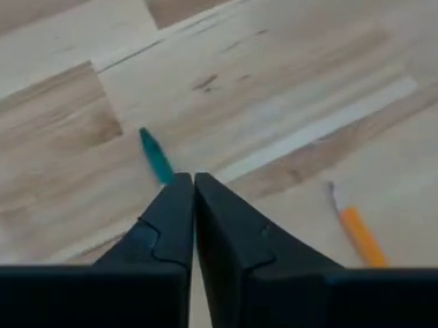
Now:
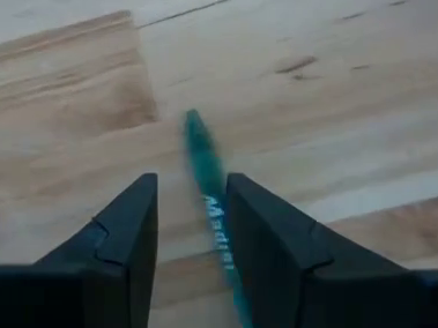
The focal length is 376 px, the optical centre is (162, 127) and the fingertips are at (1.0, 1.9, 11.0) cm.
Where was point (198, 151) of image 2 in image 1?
[153, 152]
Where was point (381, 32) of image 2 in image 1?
[254, 52]
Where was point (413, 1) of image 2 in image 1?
[271, 30]
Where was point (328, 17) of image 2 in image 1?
[220, 47]
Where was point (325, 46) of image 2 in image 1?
[221, 67]
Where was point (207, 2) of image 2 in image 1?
[141, 48]
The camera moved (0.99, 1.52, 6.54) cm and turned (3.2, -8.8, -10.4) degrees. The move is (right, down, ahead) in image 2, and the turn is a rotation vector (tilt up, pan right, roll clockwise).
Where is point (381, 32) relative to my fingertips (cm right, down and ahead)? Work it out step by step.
Match in image 1: (254, 52)
Lens distortion: small
Corrected for the turn = (254, 52) rotated by (-3.2, 8.8, 10.4) degrees = (328, 94)
Shift in y = 94 − 32 = 62 px
Pixels from centre = 94 − 127 = -33 px
Depth = (focal length × move down − pixels from centre × move ahead) / shift = (376 × 1.52 − (-33) × 6.54) / 62 = (571.52 − (-215.82)) / 62 = 787.34 / 62 = 12.7 cm
Right of the camera = (x − centre x) × depth / focal length = (381 − 162) × 12.7 / 376 = 7.4 cm
Down from the camera = (y − centre y) × depth / focal length = (32 − 127) × 12.7 / 376 = -3.2 cm
From the fingertips = (right, down, depth) − fingertips = (7.4, -3.2, 12.7) − (1.0, 1.9, 11.0) = (6.4, -5.1, 1.7) cm
Between the fingers? no
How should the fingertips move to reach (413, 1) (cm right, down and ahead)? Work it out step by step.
Match in image 1: (271, 30)
Lens distortion: small
Corrected for the turn = (271, 30) rotated by (-3.2, 8.8, 10.4) degrees = (350, 74)
Shift in y = 74 − 1 = 73 px
Pixels from centre = 74 − 127 = -53 px
Depth = (focal length × move down − pixels from centre × move ahead) / shift = (376 × 1.52 − (-53) × 6.54) / 73 = (571.52 − (-346.62)) / 73 = 918.14 / 73 = 12.6 cm
Right of the camera = (x − centre x) × depth / focal length = (413 − 162) × 12.6 / 376 = 8.4 cm
Down from the camera = (y − centre y) × depth / focal length = (1 − 127) × 12.6 / 376 = -4.2 cm
From the fingertips = (right, down, depth) − fingertips = (8.4, -4.2, 12.6) − (1.0, 1.9, 11.0) = (7.4, -6.1, 1.6) cm
Between the fingers? no
